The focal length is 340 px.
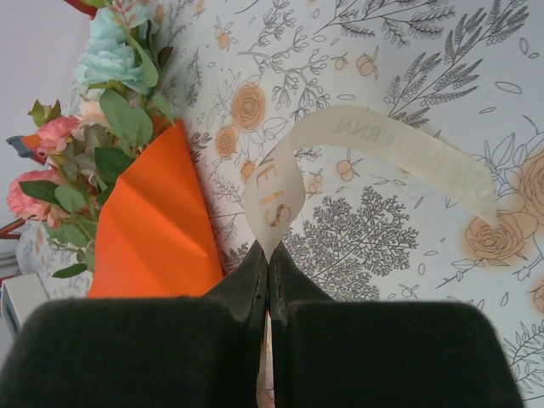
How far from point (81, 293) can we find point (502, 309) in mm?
629

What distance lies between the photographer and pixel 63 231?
0.45 metres

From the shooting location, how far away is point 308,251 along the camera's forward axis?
0.26m

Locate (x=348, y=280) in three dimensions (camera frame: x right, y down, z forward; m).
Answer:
(0.054, 0.057, 0.244)

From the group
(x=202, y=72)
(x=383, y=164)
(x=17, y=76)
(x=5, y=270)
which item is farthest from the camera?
(x=5, y=270)

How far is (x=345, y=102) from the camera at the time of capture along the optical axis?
228 millimetres

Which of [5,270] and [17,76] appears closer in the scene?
[17,76]

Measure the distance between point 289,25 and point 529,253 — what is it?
21.4 centimetres

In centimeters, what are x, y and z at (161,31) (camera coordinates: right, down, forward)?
(-11.7, -18.0, 34.7)

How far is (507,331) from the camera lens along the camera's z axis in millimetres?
184

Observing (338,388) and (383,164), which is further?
(383,164)

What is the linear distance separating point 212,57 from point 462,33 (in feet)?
0.67

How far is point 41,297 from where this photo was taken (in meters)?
0.71

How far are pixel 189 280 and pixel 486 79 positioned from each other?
10.70 inches

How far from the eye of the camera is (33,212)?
1.252 ft

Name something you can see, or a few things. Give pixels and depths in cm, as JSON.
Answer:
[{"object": "paper", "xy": [149, 229], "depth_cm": 31.4}, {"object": "ribbon", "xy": [374, 140], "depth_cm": 21.4}]

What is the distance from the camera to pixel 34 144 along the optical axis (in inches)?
23.29

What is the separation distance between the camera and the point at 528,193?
17.1cm
